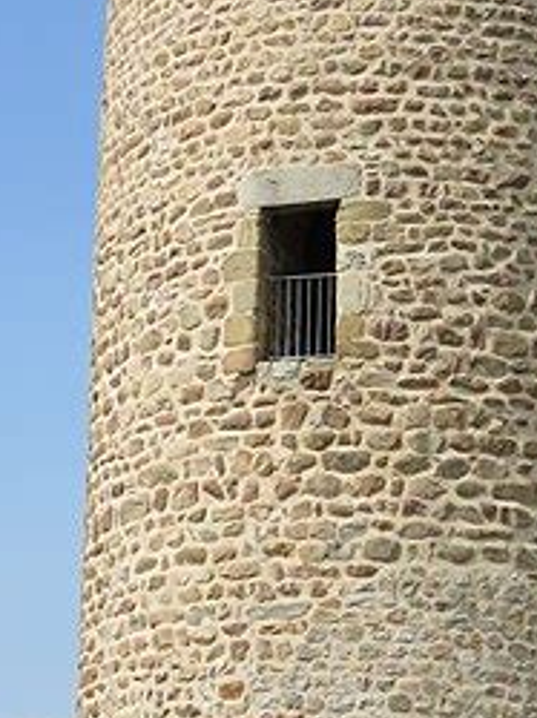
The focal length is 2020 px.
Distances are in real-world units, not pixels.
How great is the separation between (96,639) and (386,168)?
3485mm

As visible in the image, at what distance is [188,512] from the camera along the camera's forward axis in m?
12.2

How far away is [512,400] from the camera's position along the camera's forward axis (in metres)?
11.9

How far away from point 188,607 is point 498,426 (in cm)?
211

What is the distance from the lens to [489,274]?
39.5 feet

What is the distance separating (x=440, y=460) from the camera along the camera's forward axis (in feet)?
38.3

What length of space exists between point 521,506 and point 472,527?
1.09ft

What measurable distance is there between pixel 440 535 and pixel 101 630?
8.04 ft

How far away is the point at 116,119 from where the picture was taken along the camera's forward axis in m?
13.8

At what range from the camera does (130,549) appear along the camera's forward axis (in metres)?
12.6

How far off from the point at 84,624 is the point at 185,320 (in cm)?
213

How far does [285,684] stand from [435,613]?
94cm

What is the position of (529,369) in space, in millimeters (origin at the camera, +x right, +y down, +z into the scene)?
(1551, 61, 11959)

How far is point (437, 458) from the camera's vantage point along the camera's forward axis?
11673 millimetres

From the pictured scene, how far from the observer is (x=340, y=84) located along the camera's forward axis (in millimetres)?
12314

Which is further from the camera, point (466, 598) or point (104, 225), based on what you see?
point (104, 225)

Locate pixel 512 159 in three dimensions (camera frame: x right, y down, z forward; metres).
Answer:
(1.49, -1.22, 12.26)

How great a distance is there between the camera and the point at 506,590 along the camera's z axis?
11.6 m

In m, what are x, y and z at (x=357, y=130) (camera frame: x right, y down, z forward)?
(0.54, -1.39, 12.23)
